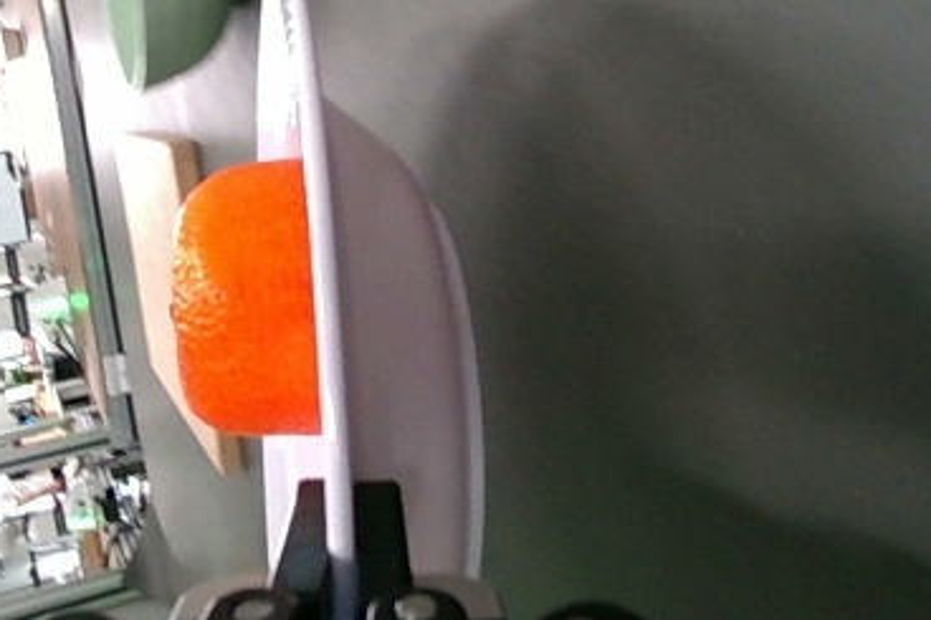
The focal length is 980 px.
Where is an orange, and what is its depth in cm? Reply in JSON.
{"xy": [241, 272], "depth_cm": 19.6}
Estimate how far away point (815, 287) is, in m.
0.17
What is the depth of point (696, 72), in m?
0.19
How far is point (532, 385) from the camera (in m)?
0.27
